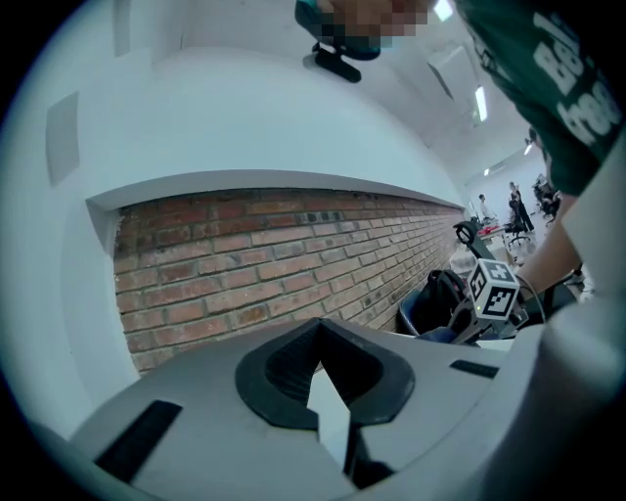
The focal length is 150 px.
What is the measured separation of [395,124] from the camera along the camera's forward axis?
4.627 ft

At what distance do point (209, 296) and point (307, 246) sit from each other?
1.216 feet

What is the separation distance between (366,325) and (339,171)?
2.136 ft

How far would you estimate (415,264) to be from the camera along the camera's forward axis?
900mm

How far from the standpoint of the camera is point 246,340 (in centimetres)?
7.4

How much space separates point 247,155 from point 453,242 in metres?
2.44

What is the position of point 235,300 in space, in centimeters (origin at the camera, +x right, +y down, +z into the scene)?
(-23.9, 15.4, 39.7)

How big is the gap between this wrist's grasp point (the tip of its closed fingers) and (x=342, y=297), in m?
0.49

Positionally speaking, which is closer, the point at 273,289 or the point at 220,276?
the point at 220,276

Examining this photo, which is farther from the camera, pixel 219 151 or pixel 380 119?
pixel 380 119

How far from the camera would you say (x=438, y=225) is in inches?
55.18

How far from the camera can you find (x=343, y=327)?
0.09m

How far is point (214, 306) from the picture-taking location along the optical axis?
0.36 meters

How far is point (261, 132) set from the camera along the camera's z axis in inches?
16.47

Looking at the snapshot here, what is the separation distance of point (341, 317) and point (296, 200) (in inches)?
19.93

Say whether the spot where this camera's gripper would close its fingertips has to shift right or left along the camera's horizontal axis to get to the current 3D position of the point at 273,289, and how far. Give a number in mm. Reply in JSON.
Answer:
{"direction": "left", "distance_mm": 144}

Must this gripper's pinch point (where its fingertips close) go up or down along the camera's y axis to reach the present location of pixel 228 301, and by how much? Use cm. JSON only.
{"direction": "down", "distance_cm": 10.2}

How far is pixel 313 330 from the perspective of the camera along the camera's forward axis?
0.10 meters

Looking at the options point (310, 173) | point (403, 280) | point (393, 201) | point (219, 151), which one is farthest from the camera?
point (393, 201)

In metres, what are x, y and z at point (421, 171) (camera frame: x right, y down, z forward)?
(1.039, -0.765, 1.177)

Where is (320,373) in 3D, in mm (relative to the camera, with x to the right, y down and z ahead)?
(17, 424, 418)

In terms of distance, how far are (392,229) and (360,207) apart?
0.921 feet

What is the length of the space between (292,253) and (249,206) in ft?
0.76

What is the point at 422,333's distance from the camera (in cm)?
54.0

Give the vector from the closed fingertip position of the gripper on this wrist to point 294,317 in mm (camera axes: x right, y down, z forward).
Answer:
(-76, 173, 353)

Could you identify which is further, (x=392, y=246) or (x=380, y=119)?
(x=380, y=119)

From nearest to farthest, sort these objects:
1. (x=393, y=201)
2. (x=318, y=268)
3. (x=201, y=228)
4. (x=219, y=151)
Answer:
(x=219, y=151) < (x=201, y=228) < (x=318, y=268) < (x=393, y=201)
